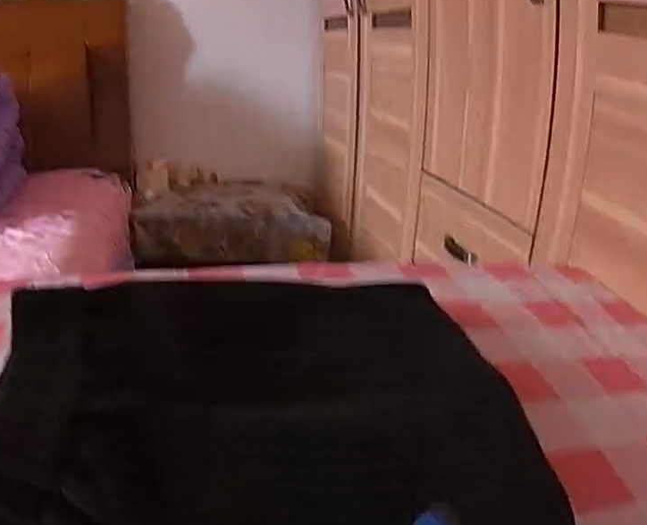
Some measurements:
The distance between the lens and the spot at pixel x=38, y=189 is 1300 millimeters.
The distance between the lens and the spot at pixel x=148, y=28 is 1591 millimeters.
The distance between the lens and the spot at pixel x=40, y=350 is 275 millimeters.
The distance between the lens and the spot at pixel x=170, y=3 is 1581 millimeters.
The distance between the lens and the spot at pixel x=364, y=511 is 213 millimeters.
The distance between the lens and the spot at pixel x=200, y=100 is 1718 millimeters.
